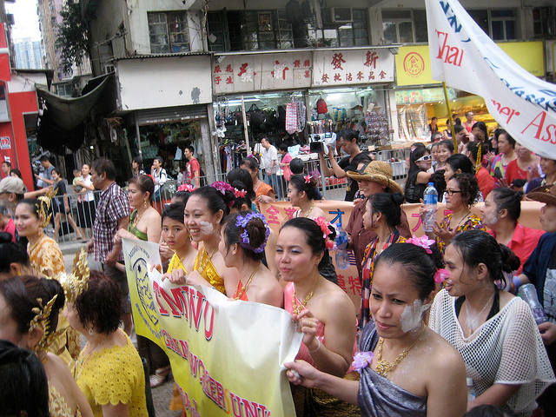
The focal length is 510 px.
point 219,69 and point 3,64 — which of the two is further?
point 219,69

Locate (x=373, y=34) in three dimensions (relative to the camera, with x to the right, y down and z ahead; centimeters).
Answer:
(356, -647, 1881)

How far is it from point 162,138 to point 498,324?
592 inches

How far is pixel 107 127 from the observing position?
17156 mm

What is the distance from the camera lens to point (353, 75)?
1825 centimetres

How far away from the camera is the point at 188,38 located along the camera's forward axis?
636 inches

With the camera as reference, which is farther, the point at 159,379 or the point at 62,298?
the point at 159,379

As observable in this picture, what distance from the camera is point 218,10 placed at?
54.8ft

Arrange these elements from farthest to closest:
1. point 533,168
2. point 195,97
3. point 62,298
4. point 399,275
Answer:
point 195,97 → point 533,168 → point 62,298 → point 399,275

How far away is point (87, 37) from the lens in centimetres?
2106

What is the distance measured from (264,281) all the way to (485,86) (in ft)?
8.64

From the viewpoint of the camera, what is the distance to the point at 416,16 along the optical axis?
20000mm

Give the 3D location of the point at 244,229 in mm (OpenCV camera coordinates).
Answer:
(-220, 140, 3332)

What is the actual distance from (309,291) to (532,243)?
1.78 meters

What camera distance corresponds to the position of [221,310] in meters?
2.97

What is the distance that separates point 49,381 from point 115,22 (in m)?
17.6

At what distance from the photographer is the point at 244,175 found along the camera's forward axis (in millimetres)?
5957

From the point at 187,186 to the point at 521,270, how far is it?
3645mm

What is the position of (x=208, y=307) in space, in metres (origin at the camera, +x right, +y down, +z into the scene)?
(-0.43, 0.61, 3.13)

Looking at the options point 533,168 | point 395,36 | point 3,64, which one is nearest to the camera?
point 533,168

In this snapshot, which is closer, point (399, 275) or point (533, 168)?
point (399, 275)

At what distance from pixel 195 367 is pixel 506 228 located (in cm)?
245

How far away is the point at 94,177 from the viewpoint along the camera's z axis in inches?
233
